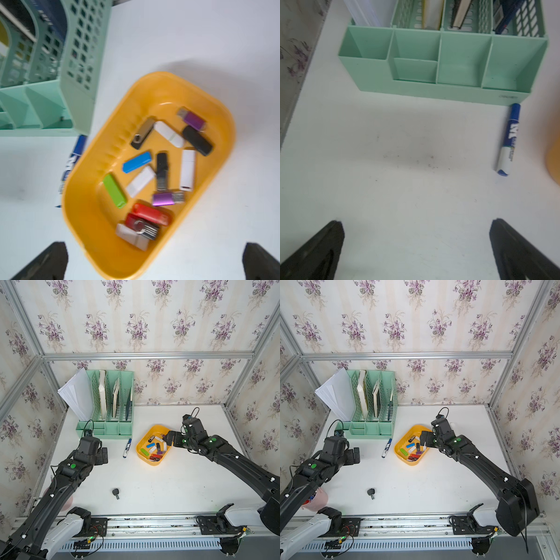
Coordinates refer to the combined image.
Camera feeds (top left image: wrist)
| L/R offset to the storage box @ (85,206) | left by 10 centimeters |
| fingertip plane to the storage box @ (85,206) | 17 centimeters |
